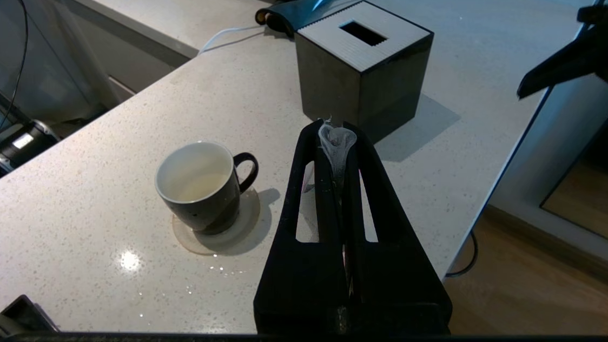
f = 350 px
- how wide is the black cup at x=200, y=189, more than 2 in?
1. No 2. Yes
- 2. Yes
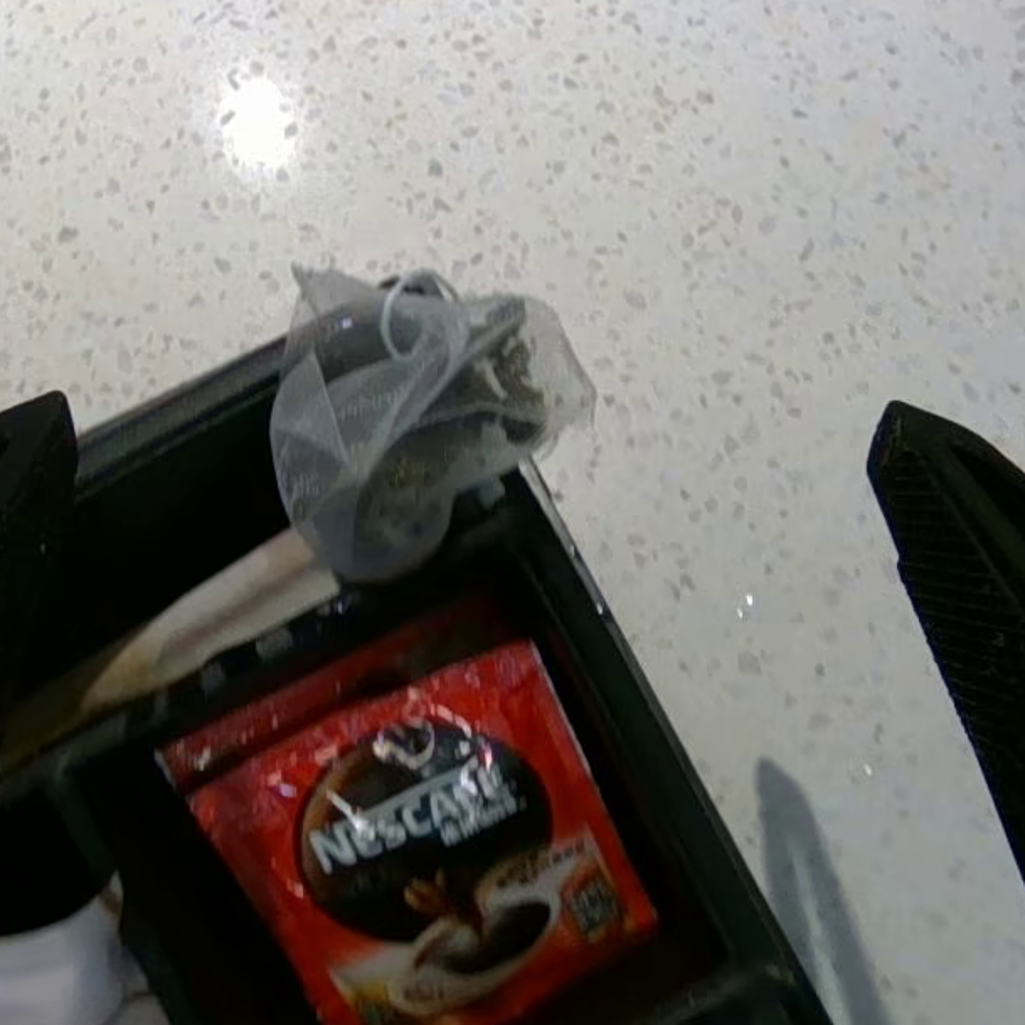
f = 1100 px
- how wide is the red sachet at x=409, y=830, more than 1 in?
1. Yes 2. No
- 1. Yes
